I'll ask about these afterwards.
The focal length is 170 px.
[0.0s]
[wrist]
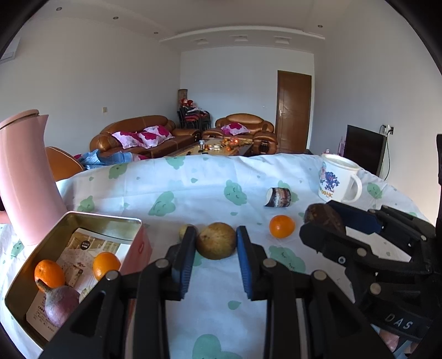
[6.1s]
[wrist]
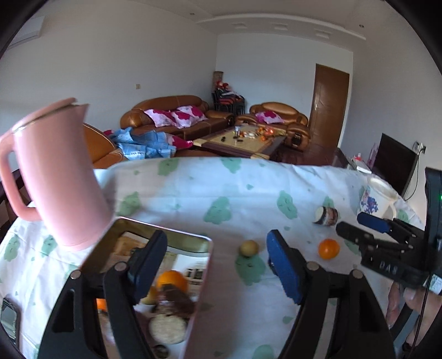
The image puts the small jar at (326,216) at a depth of 0.27 m.
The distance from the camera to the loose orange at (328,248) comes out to 0.21 m.
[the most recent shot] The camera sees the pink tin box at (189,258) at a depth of 0.22 m.
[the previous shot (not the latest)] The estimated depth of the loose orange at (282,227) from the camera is 0.22 m.
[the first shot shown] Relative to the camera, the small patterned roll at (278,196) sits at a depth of 0.29 m.
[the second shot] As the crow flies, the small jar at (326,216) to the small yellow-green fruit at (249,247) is 0.17 m.
